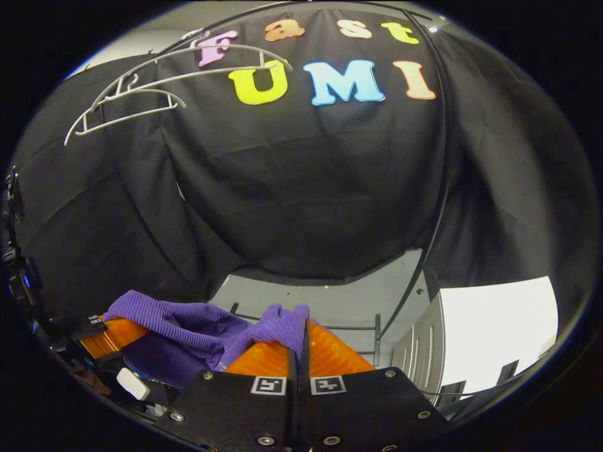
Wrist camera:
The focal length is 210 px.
Is it the case that the spot at <396, 149> lies farther from the camera than the spot at <261, 270>? Write 1 for yes and 0 for no. Answer: 0
Estimate the true distance between the spot at <234, 245> and the spot at <294, 230>. Answer: about 45.3 cm
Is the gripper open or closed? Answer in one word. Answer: Closed
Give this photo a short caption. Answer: Gripper holding purple ribbed fabric
What's the range from the camera to the point at pixel <429, 342>? Answer: about 36.9 cm
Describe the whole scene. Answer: A wide fisheye view looks past a black gripper with orange fingers toward a black cloth backdrop, with purple ribbed fabric at the lower left. Colourful letters spelling "Fast UMI" are fixed to the backdrop, and pale hangers appear at the upper left. A white boxy object stands at the lower right.
Taking depth into account, what's the distance between the spot at <135, 236> and the point at pixel <429, 342>? Answer: about 135.4 cm
